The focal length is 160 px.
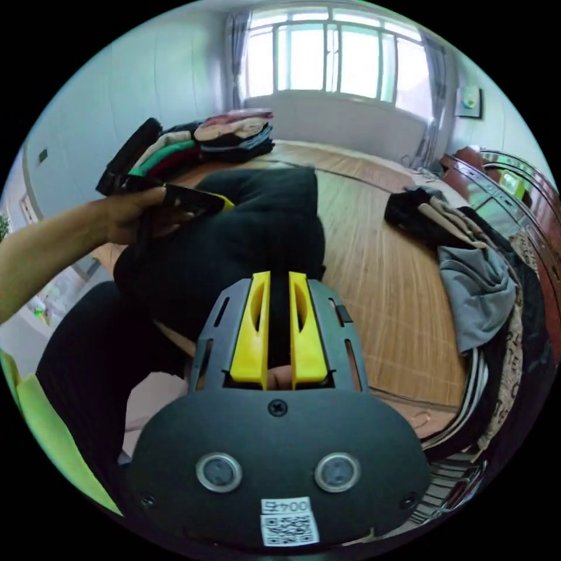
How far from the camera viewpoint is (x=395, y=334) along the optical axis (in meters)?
0.22

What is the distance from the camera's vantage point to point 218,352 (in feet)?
0.22

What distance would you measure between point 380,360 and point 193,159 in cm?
126.0

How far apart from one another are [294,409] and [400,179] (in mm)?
1297

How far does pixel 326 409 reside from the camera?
0.144ft

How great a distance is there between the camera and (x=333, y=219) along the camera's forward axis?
1.332 feet

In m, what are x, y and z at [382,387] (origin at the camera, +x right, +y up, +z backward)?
(0.139, -0.140, -0.178)

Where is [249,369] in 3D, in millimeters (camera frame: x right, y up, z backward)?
(-14, -34, -63)

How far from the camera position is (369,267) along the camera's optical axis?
12.11 inches

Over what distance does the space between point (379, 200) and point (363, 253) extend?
1.179ft

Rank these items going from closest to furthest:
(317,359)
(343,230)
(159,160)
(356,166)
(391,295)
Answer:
(317,359) → (391,295) → (343,230) → (159,160) → (356,166)

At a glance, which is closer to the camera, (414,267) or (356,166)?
(414,267)

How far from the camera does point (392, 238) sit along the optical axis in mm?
376

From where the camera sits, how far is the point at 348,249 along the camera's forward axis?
33.6cm

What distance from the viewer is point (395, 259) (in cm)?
32.8

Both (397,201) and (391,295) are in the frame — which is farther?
(397,201)

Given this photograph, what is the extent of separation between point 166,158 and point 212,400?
1079 mm

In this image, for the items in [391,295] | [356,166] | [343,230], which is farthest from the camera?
[356,166]

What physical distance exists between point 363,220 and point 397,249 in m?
0.13

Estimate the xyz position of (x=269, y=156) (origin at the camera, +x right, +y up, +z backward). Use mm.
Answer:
(-83, 801, -829)

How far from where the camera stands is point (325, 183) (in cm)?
56.1

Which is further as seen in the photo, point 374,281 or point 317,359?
point 374,281

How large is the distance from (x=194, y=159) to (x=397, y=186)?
1.20 m
